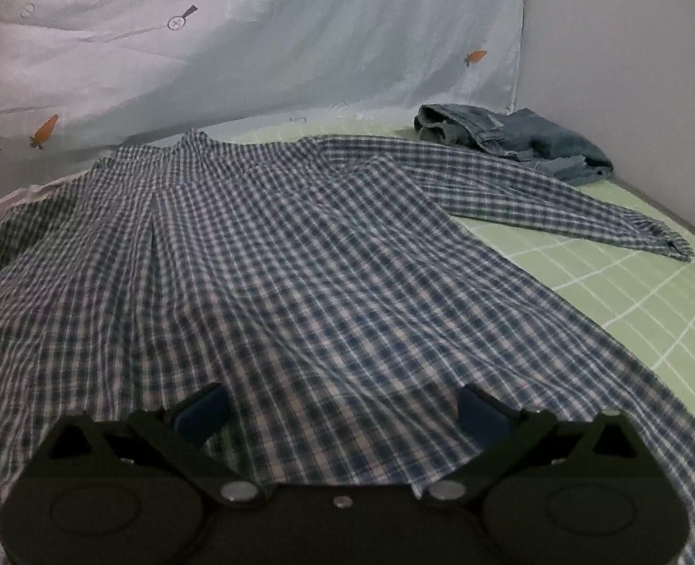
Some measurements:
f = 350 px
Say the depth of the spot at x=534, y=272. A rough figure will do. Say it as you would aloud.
two hundred thirty-nine millimetres
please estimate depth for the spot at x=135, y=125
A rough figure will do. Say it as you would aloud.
four hundred fifty-seven millimetres
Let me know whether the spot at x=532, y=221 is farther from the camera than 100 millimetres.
yes
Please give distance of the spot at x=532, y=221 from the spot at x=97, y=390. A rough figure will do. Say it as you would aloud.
three hundred sixty-three millimetres
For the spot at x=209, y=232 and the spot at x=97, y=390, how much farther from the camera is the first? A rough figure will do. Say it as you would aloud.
one hundred twenty-two millimetres
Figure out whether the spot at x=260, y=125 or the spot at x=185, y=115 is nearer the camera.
the spot at x=185, y=115
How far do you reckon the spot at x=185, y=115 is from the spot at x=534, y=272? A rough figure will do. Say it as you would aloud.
five hundred fifty-five millimetres
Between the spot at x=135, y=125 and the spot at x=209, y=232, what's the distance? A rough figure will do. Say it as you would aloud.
three hundred seventy-seven millimetres
